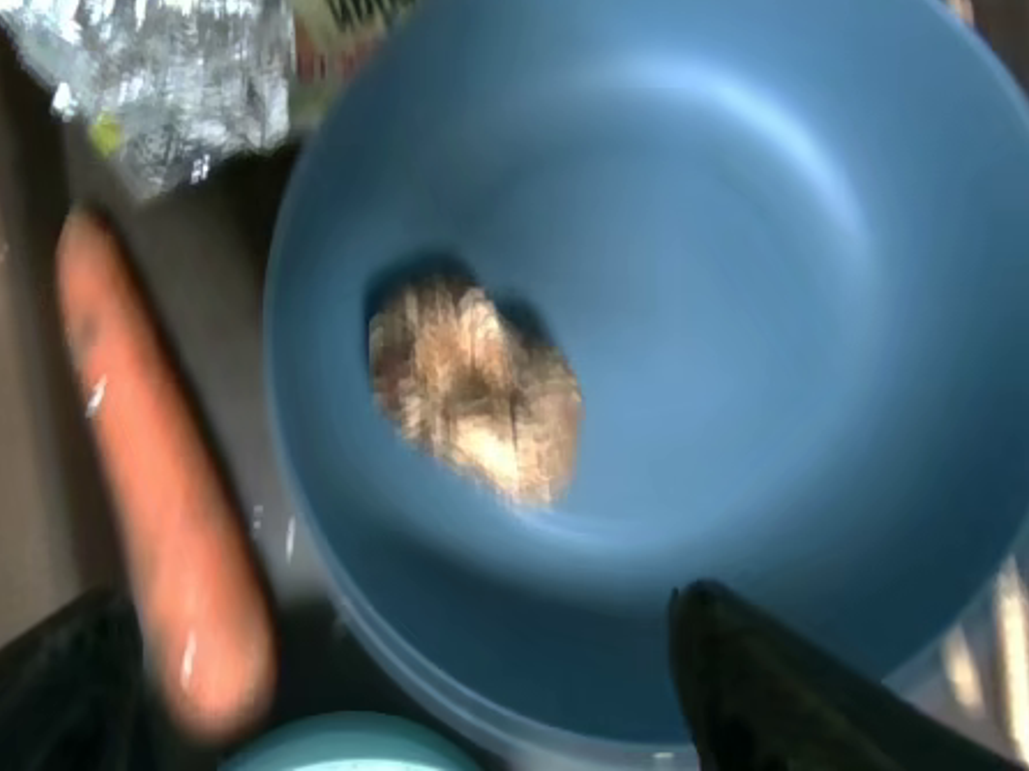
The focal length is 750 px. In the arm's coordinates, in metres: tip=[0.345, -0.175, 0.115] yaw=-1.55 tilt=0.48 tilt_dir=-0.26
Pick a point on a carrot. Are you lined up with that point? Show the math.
Carrot: pixel (194, 582)
Spot straight below the gripper: (351, 500)
Gap right in the image ≈ -0.036 m
Gap up in the image ≈ -0.022 m
Image right, in the arm's axes = (cos(yaw), sin(yaw)) = (cos(-1.55), sin(-1.55)) = (0.021, -1.000)
Image up, in the arm's axes = (-sin(yaw), cos(yaw)) = (1.000, 0.021)
Move = gap right · image right + gap up · image up = -0.036 · (0.021, -1.000) + (-0.022) · (1.000, 0.021) = (-0.023, 0.036) m
New position = tip + move = (0.345, -0.175) + (-0.023, 0.036) = (0.322, -0.139) m
Length of the move = √((-0.023)² + 0.036²) = 0.043 m
Lined up (within 0.02 m)? 0.043 ≥ 0.02, so no
